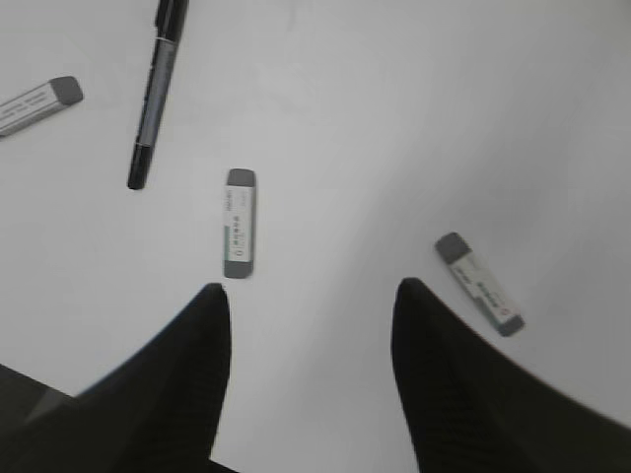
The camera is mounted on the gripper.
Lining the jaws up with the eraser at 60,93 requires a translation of 5.6 inches to the left and 0.9 inches up.
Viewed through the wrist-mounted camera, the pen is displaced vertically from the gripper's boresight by 2.5 inches up.
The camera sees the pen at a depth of 10.8 inches.
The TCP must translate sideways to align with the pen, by 3.0 inches to the left.
